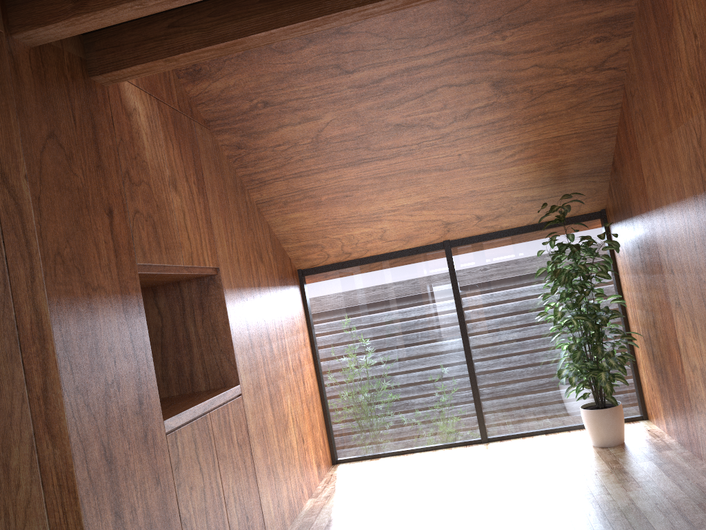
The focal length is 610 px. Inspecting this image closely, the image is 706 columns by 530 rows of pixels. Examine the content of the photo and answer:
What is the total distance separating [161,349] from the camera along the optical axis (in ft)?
11.0

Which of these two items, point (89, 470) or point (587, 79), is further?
point (587, 79)

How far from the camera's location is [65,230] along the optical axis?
6.76ft

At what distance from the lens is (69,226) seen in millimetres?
2090

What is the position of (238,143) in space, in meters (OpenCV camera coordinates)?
(-0.75, -0.75, 3.68)

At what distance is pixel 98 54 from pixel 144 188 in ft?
1.86

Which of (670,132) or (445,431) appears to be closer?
(670,132)

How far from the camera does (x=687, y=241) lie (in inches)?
119

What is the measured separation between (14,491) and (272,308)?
7.42 feet

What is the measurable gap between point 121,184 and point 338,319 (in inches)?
103

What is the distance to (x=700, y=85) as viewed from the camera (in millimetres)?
2550

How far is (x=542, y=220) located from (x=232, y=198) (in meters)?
2.30

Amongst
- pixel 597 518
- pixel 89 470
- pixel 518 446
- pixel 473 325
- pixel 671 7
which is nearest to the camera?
pixel 89 470

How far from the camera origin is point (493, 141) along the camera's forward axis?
382 centimetres

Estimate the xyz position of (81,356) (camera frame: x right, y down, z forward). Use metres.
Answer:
(-0.93, 0.29, 2.02)

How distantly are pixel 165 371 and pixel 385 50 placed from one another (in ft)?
6.87

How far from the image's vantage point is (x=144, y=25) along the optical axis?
2.36 metres

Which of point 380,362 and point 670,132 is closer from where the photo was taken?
point 670,132

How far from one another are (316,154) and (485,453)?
7.85 feet

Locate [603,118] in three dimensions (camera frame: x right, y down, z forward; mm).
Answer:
(1468, -916, 3731)

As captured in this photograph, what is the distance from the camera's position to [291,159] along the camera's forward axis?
3.83 m

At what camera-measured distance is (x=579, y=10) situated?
309 cm

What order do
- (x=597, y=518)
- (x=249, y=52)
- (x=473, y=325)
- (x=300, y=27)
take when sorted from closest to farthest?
1. (x=300, y=27)
2. (x=597, y=518)
3. (x=249, y=52)
4. (x=473, y=325)
